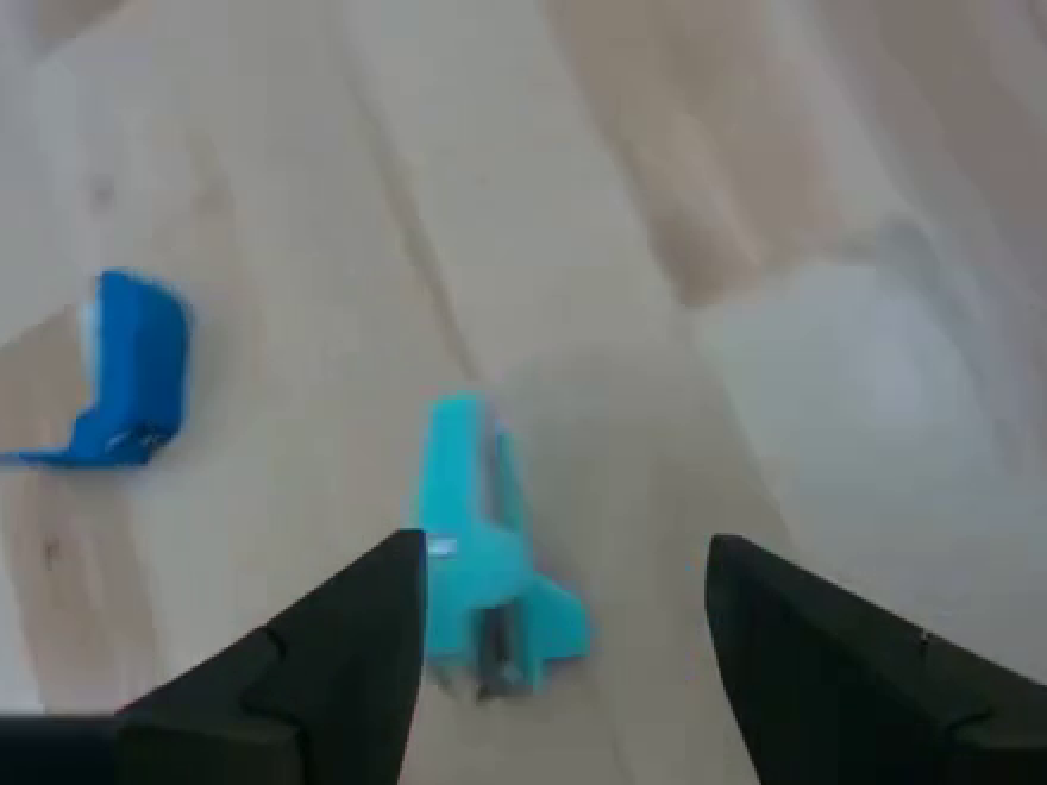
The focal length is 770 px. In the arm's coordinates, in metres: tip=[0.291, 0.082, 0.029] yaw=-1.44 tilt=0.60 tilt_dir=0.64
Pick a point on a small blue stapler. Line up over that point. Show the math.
Small blue stapler: pixel (512, 641)
Spot straight below the gripper: (601, 559)
Offset right in the image ≈ -0.014 m
Offset up in the image ≈ -0.013 m
Image right, in the arm's axes = (cos(yaw), sin(yaw)) = (cos(-1.44), sin(-1.44)) = (0.130, -0.991)
Image up, in the arm's axes = (-sin(yaw), cos(yaw)) = (0.991, 0.130)
Move = offset right * image right + offset up * image up = -0.014 * (0.130, -0.991) + (-0.013) * (0.991, 0.130) = (-0.015, 0.012) m
Goal = tip + move = (0.291, 0.082) + (-0.015, 0.012) = (0.276, 0.094) m
Length of the move = sqrt((-0.015)^2 + 0.012^2) = 0.019 m
Lined up already (within 0.02 m)? 0.019 < 0.02, so yes
